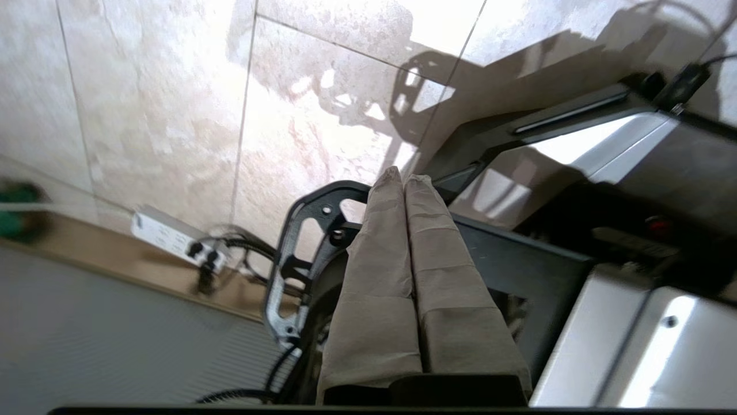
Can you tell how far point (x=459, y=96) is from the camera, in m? 0.673 m
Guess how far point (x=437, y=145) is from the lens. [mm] 733 mm
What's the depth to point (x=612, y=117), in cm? 44.0 cm
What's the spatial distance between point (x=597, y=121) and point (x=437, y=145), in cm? 32.1 cm
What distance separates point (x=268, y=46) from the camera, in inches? 26.8 in
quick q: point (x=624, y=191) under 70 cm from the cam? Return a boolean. true
